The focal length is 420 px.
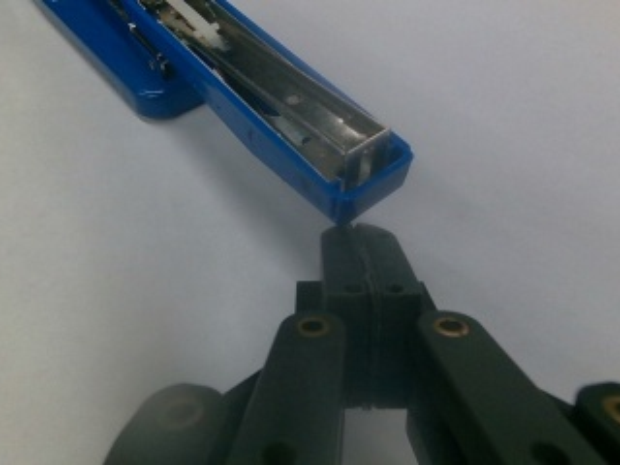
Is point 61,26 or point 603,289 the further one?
point 61,26

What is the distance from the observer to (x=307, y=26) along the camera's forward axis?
181 mm

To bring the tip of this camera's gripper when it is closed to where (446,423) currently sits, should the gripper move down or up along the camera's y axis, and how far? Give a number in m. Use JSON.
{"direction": "down", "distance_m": 0.021}

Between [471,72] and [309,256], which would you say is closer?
[309,256]

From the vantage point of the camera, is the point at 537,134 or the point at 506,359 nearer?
the point at 506,359

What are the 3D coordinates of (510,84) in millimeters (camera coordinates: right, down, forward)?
(80, -59, 166)

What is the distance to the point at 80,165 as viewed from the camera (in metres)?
0.139

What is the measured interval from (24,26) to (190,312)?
5.88 inches

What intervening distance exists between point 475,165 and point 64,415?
14.1 cm

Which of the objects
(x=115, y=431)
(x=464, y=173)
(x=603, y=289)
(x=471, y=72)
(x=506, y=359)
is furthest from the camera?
(x=471, y=72)

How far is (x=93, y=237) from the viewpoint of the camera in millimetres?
126

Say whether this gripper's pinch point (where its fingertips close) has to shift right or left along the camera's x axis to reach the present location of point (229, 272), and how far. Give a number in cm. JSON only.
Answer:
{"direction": "left", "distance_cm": 3.4}

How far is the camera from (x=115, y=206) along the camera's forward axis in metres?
0.132

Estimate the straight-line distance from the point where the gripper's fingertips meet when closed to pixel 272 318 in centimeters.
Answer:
2.7

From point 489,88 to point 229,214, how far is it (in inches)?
4.49

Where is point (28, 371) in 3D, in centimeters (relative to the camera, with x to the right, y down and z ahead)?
(-7.1, 3.5, 10.6)

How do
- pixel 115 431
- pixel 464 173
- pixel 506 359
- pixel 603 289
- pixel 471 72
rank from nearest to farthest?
1. pixel 506 359
2. pixel 115 431
3. pixel 603 289
4. pixel 464 173
5. pixel 471 72

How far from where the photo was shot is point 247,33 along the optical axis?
122mm

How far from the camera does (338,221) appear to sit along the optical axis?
9.9 cm

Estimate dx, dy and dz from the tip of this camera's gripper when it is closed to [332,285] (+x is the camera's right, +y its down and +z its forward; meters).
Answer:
(-0.007, 0.004, -0.033)

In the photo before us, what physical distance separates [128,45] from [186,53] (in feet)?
0.146

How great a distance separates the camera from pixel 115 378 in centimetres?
10.6

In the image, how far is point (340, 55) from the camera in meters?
0.172

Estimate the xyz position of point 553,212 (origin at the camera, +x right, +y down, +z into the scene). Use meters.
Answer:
(0.080, -0.007, 0.136)

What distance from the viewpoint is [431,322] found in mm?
72

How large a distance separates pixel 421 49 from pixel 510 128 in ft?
0.171

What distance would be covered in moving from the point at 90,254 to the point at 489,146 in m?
0.136
